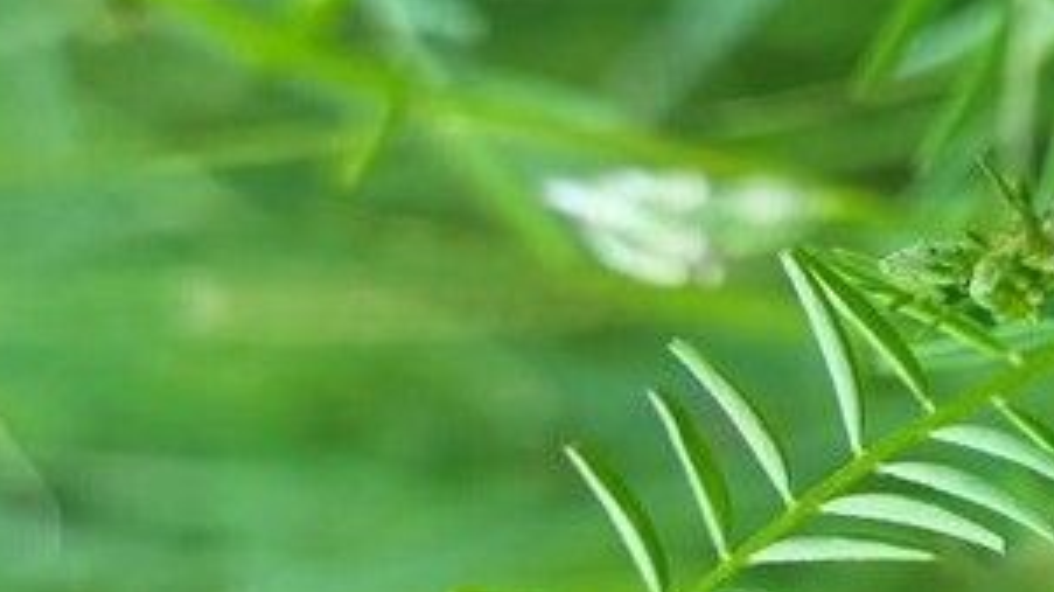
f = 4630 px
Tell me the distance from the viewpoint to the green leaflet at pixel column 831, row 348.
25.2 cm

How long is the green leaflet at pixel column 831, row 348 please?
1.2 cm

